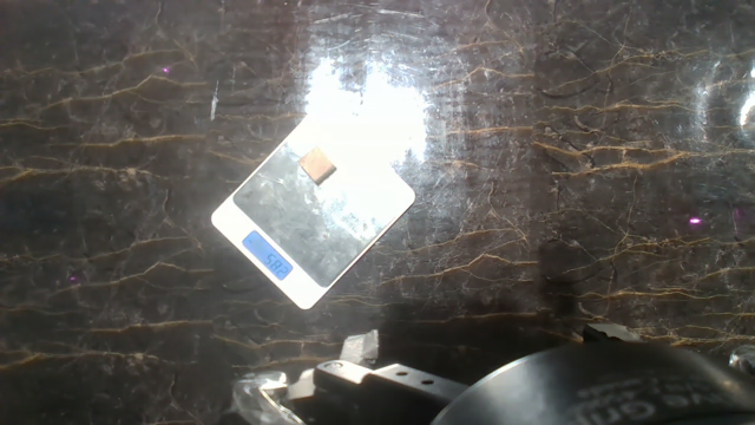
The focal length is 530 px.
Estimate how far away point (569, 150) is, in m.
0.421
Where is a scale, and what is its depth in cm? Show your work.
Pixel: (321, 200)
Edges: (256, 266), (368, 151)
Span in pixels = √((368 − 256)² + (266 − 151)²) = 161 px
Real span ≈ 12.5 cm
Distance from the camera = focal length × real span ÷ span in pixels = 530 × 12.5 ÷ 161 = 41.1 cm
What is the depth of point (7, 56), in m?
0.421
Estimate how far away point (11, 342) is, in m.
0.428
